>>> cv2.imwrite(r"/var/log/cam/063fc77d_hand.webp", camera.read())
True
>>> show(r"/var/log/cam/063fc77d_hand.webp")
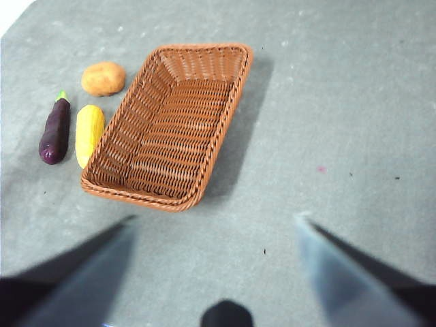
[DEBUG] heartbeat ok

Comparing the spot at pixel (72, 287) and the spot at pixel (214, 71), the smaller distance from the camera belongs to the spot at pixel (72, 287).
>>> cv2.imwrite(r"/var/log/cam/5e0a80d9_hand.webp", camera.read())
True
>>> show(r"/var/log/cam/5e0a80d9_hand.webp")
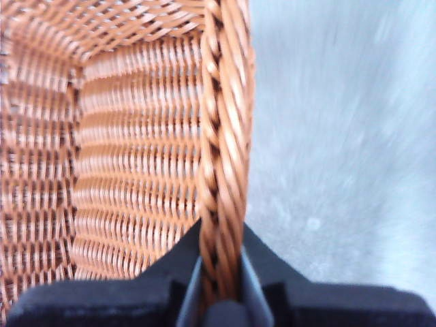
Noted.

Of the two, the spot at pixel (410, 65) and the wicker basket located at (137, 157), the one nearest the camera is the wicker basket located at (137, 157).
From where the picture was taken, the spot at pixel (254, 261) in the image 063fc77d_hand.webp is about 37.2 centimetres away.
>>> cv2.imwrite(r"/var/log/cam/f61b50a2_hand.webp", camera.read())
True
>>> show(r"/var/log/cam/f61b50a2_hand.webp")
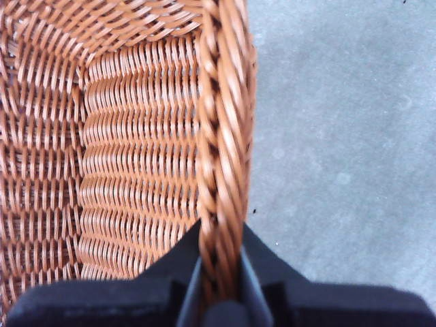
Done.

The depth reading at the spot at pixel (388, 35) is 28.1 centimetres.
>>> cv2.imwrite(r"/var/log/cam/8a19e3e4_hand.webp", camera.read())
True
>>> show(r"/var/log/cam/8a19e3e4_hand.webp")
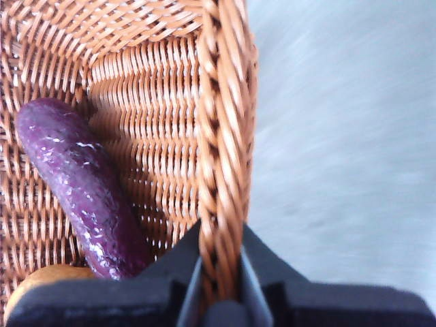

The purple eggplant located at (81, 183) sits 17.6 centimetres from the camera.
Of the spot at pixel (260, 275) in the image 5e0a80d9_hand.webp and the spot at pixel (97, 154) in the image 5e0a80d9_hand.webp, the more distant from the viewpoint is the spot at pixel (97, 154) in the image 5e0a80d9_hand.webp.
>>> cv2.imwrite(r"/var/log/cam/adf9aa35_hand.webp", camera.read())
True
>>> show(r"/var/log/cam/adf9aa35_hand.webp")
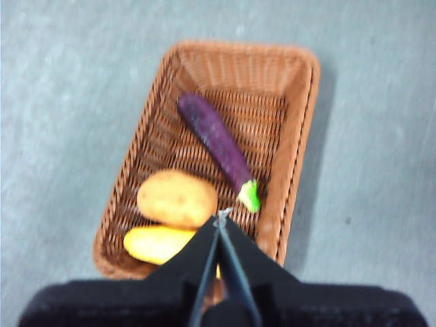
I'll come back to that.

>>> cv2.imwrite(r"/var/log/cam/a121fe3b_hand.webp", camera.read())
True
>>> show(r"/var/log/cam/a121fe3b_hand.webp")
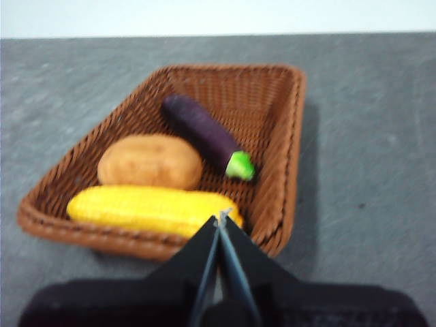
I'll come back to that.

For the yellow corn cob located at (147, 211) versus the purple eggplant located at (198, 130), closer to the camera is the yellow corn cob.
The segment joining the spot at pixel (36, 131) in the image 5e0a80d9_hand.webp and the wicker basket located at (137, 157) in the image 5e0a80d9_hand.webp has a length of 8.1 centimetres.
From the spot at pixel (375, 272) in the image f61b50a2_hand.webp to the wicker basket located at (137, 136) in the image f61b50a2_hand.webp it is 21.7 centimetres.
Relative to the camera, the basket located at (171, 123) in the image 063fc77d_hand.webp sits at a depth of 51.1 centimetres.
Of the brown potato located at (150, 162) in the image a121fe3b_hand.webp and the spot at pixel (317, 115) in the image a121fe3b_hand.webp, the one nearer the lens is the brown potato located at (150, 162) in the image a121fe3b_hand.webp.
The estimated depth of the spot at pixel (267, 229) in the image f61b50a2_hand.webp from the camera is 27.9 centimetres.
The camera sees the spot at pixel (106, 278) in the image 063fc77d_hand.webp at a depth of 8.1 centimetres.
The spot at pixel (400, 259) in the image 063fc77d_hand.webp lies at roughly 33.2 centimetres from the camera.
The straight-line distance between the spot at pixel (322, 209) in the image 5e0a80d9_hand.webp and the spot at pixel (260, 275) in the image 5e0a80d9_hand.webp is 20.0 centimetres.
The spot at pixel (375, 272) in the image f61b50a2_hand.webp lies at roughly 25.0 centimetres from the camera.
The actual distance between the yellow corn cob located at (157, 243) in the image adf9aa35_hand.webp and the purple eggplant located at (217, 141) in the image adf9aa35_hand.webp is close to 12.8 centimetres.
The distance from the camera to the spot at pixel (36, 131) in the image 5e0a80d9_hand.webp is 23.4 centimetres.
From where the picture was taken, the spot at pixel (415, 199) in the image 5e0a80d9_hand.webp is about 24.6 centimetres away.
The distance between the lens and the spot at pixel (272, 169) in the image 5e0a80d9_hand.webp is 28.5 centimetres.
